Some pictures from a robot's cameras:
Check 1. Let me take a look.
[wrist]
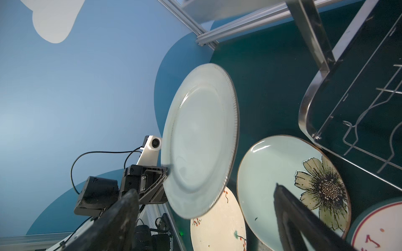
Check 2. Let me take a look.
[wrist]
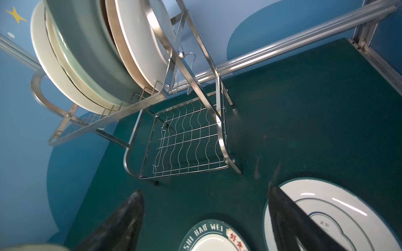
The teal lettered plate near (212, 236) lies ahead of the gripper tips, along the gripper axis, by 118 millimetres.
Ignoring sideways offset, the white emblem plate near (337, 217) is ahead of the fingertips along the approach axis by 93 millimetres.
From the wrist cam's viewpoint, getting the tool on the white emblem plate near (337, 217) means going down.
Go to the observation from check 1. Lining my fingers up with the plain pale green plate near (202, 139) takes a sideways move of 3 millimetres to the right.
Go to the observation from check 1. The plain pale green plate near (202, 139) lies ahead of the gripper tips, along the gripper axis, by 115 millimetres.
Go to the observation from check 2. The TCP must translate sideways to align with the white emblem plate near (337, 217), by 259 millimetres to the right.
